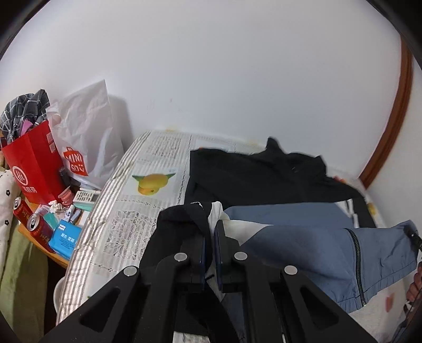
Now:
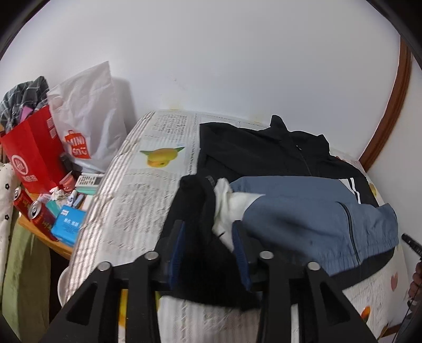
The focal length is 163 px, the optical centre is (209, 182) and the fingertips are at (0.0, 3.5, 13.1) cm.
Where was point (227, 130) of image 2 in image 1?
[218, 156]
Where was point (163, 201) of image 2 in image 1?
[151, 229]
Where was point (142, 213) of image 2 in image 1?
[130, 240]
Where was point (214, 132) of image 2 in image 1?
[204, 159]
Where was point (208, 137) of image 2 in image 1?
[198, 164]
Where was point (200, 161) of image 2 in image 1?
[188, 189]
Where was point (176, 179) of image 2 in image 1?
[165, 207]
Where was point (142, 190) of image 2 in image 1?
[131, 217]
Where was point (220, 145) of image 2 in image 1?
[209, 172]
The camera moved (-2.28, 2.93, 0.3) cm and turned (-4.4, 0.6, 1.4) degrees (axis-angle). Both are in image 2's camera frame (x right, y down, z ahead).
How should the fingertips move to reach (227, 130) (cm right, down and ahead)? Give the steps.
Match in image 1: (218, 156)
Lens distortion: too large to triangulate
Estimated depth ≈ 35.0 cm
Right of the camera ≈ 3.9 cm
Down from the camera ≈ -11.8 cm
Offset = (right, down, depth) - fingertips = (3.9, -11.8, 35.0) - (0.0, 3.5, 13.1) = (3.9, -15.3, 21.9) cm
Would closing now pinch that exact spot? no
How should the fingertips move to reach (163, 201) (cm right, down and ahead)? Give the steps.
Match in image 1: (151, 229)
Lens distortion: too large to triangulate
Estimated depth ≈ 23.2 cm
Right of the camera ≈ -6.8 cm
Down from the camera ≈ 2.7 cm
Offset = (right, down, depth) - fingertips = (-6.8, 2.7, 23.2) - (0.0, 3.5, 13.1) = (-6.8, -0.8, 10.1) cm
Would closing now pinch that exact spot? no
